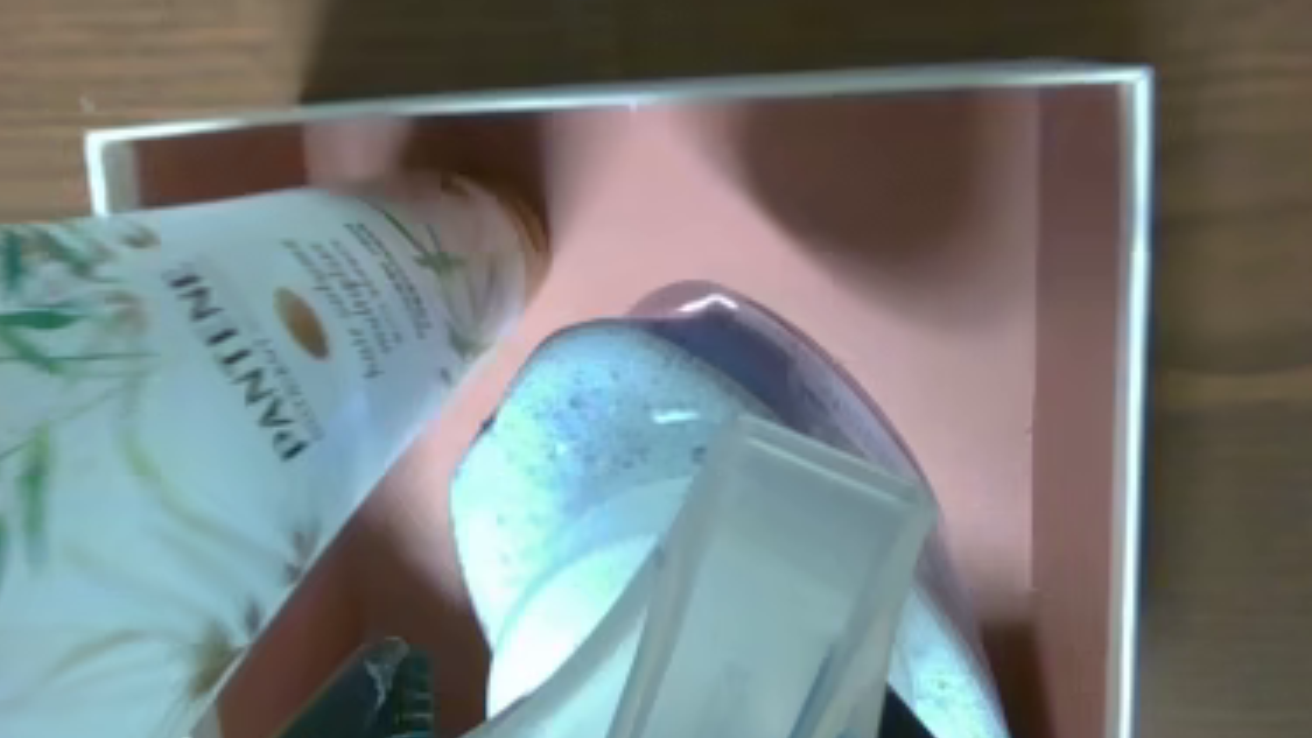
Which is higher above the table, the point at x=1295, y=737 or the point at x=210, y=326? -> The point at x=210, y=326.
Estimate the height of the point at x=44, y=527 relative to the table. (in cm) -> Around 18.2 centimeters.
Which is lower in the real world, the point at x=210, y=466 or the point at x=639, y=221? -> The point at x=639, y=221.
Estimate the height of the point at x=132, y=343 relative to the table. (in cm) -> Around 15.7 centimeters.
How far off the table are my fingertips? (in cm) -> Around 20.6 centimeters.
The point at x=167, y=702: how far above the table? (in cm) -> Around 18.3 centimeters.
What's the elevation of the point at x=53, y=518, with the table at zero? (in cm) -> Around 18.0 centimeters.
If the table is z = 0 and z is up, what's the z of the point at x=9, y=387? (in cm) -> Around 17.5 centimeters.
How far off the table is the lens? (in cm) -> Around 28.9 centimeters.
